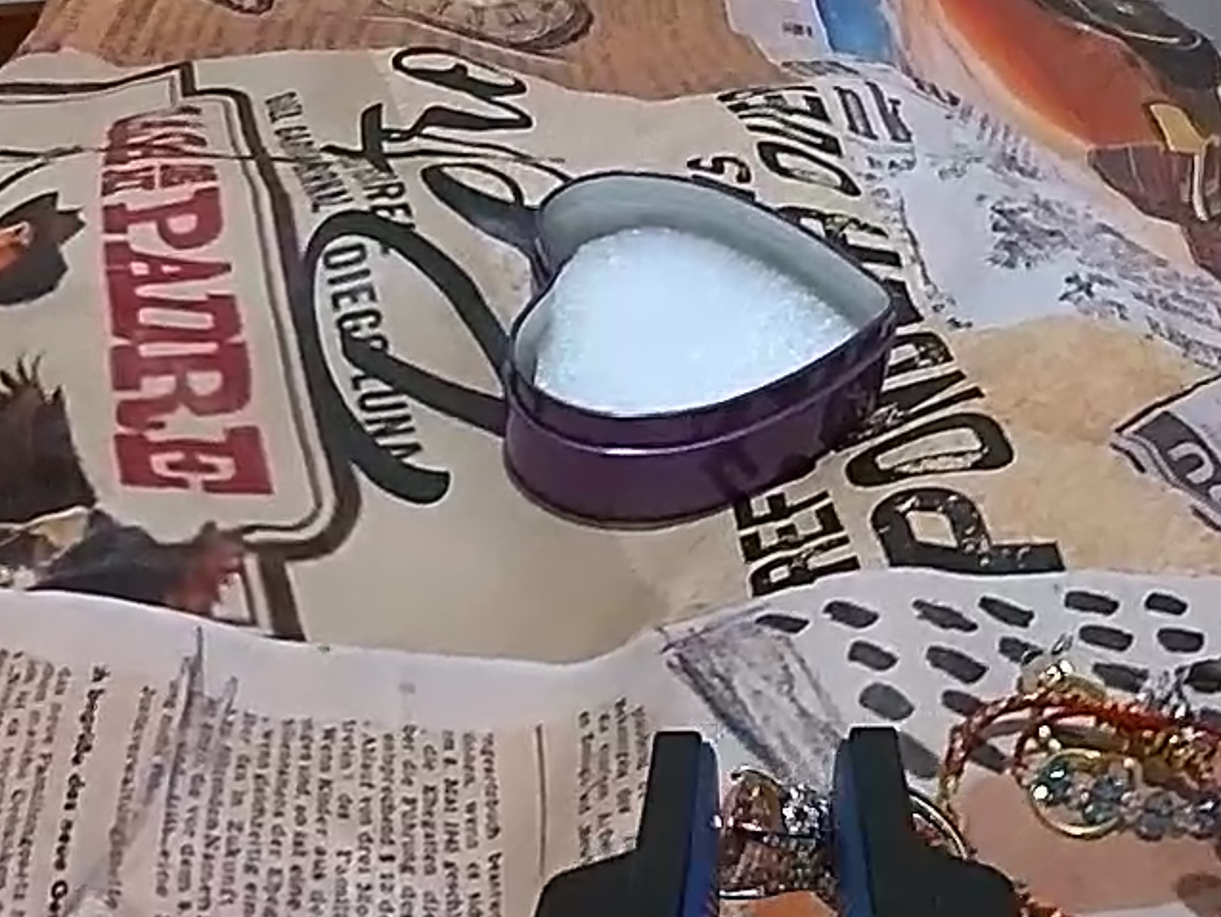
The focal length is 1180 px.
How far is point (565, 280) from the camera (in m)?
0.31
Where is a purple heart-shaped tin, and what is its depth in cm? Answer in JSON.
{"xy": [636, 469], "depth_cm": 27.5}
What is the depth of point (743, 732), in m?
0.21
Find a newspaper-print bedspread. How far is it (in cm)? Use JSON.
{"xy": [125, 669], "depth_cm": 20.3}
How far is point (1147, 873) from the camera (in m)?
0.19
